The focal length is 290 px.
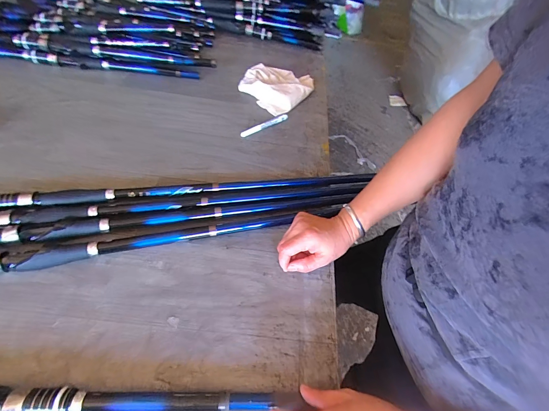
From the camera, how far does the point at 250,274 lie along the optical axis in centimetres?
43.1

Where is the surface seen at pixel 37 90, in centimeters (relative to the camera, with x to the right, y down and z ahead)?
(-49.5, -24.1, 59.6)

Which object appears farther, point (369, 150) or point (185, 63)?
point (369, 150)

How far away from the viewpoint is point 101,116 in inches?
23.12

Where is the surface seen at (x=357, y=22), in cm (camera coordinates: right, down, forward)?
(70.5, -155.0, 241.9)

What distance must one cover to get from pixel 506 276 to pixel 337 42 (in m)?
2.53

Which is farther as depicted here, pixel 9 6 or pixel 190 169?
pixel 9 6

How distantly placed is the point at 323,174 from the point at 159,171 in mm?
307

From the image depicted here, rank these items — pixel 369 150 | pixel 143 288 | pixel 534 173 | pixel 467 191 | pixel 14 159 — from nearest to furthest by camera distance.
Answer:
1. pixel 534 173
2. pixel 467 191
3. pixel 143 288
4. pixel 14 159
5. pixel 369 150

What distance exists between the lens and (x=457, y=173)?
0.825 ft

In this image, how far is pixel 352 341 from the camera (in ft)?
3.73

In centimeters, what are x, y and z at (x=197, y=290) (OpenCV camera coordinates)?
(-11.1, 12.2, 41.1)

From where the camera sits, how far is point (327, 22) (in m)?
0.86

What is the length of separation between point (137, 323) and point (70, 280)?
11.7cm

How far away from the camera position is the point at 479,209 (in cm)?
22.1

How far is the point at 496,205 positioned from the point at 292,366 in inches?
11.53

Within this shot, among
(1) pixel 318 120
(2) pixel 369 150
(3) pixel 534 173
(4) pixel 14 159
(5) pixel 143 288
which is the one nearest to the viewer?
(3) pixel 534 173

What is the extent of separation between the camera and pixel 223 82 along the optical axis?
0.71m

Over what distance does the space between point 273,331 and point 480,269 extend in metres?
0.26

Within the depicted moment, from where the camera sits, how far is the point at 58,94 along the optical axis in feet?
1.97

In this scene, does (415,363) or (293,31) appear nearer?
(415,363)

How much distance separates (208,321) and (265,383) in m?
0.10

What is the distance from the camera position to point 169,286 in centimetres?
40.8
